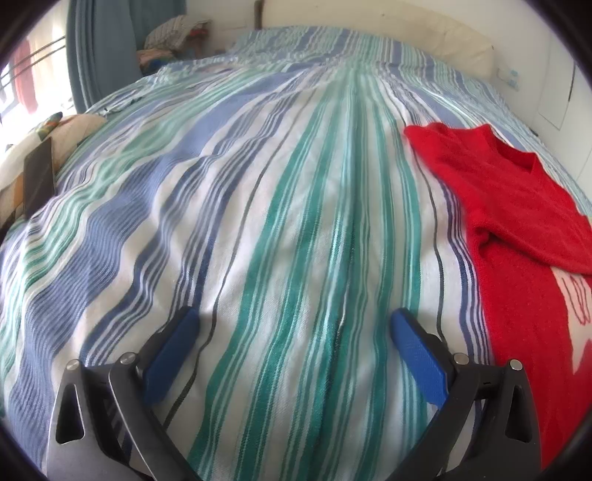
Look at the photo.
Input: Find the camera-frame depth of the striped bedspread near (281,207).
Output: 4.6 inches
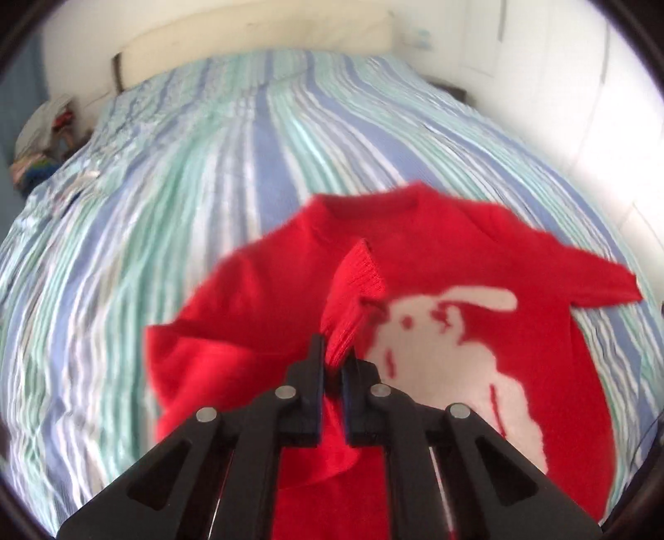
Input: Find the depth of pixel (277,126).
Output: 18.9 inches
